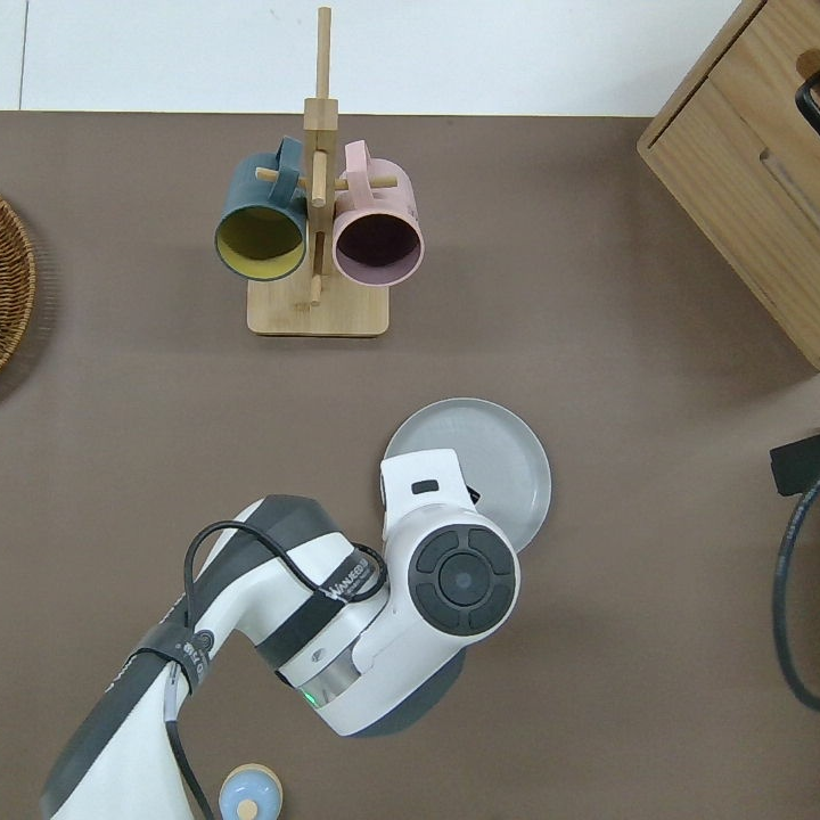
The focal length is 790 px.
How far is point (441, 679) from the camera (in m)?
0.525
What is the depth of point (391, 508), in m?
0.637
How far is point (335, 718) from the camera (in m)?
0.523
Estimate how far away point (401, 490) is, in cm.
64.0
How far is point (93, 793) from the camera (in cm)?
39.9
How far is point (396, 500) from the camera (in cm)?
63.7
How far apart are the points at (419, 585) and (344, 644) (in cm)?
7.0
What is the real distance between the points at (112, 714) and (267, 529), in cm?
14.9
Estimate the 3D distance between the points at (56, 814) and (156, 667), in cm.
8.6
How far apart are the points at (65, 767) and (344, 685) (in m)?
0.177
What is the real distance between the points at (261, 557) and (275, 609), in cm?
3.6
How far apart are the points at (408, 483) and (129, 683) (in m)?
0.279
